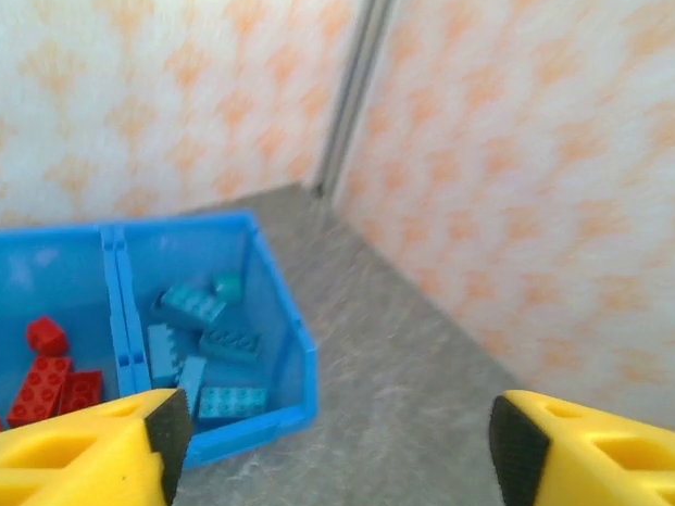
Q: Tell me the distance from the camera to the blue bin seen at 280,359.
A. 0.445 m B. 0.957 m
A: A
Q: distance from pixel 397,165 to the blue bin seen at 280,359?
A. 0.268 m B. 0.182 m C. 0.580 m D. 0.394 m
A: D
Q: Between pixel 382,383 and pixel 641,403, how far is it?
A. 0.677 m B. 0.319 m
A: B
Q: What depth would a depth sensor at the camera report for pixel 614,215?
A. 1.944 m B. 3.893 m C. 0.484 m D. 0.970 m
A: C
